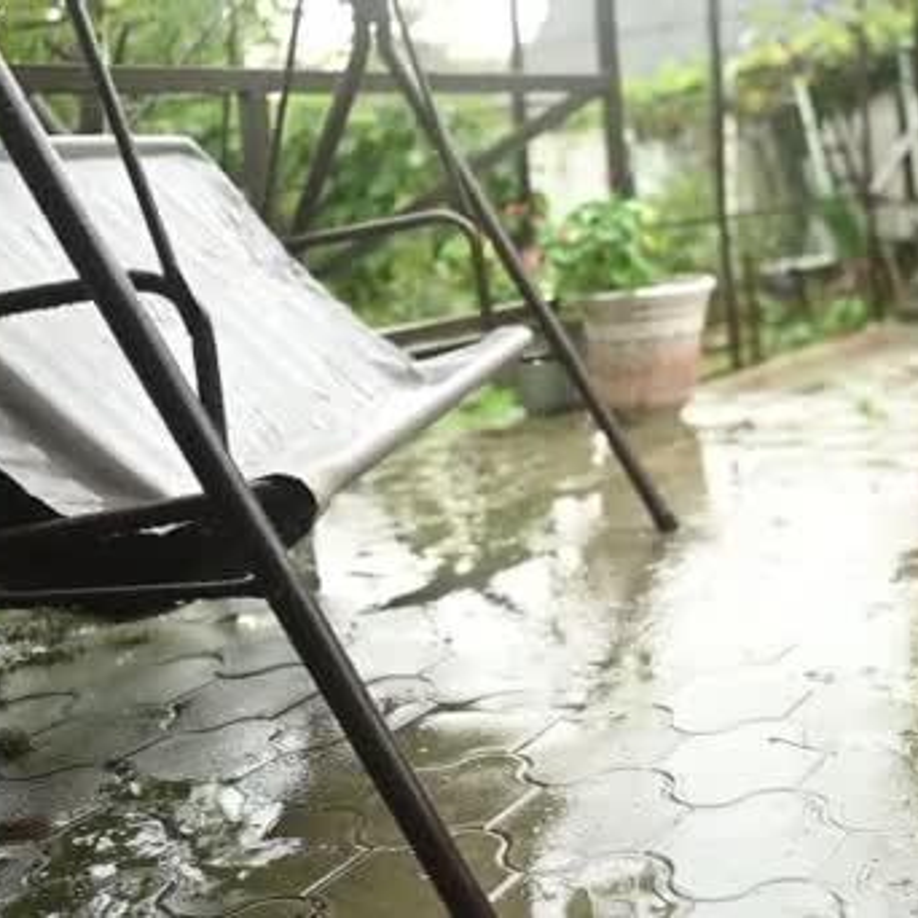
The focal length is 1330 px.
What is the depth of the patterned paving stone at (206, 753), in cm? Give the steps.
Edges: (133, 766), (279, 733)
True size ≈ 23.3 cm
Apparent size = √((279 − 133)² + (766 − 733)²) = 150 px
Distance from the camera = focal length × true size ÷ apparent size = 1330 × 23.3 ÷ 150 = 206.6 cm
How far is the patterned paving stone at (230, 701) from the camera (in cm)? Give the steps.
Edges: (168, 707), (313, 683)
True size ≈ 25.5 cm
Apparent size = √((313 − 168)² + (707 − 683)²) = 147 px
Distance from the camera = focal length × true size ÷ apparent size = 1330 × 25.5 ÷ 147 = 230.7 cm
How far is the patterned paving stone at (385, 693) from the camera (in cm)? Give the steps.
Edges: (294, 729), (428, 695)
True size ≈ 22.8 cm
Apparent size = √((428 − 294)² + (729 − 695)²) = 138 px
Distance from the camera = focal length × true size ÷ apparent size = 1330 × 22.8 ÷ 138 = 219.7 cm
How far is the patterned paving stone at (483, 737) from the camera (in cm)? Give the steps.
Edges: (402, 745), (553, 716)
True size ≈ 23.9 cm
Apparent size = √((553 − 402)² + (745 − 716)²) = 154 px
Distance from the camera = focal length × true size ÷ apparent size = 1330 × 23.9 ÷ 154 = 206.4 cm
